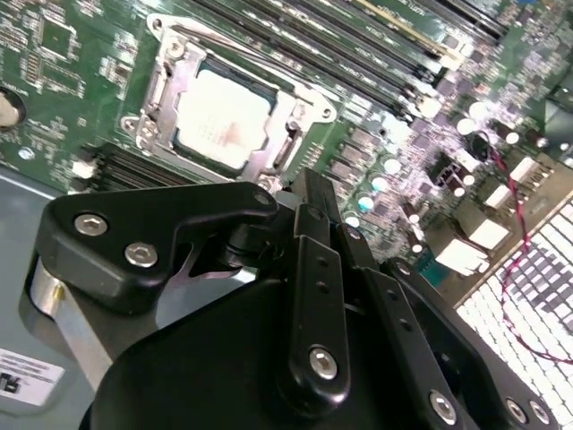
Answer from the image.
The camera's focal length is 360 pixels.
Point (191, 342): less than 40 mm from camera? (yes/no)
no
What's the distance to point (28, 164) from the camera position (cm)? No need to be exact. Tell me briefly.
Along the camera's viewing axis, point (28, 164) is 21 cm out.
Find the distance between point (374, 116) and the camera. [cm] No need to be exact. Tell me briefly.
The distance from the camera to point (374, 116) is 19 cm.
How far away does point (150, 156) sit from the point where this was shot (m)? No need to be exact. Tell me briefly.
Point (150, 156) appears at a camera distance of 0.21 m.
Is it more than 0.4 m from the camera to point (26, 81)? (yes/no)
no
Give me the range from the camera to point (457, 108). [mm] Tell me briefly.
Point (457, 108) appears at a camera distance of 183 mm.
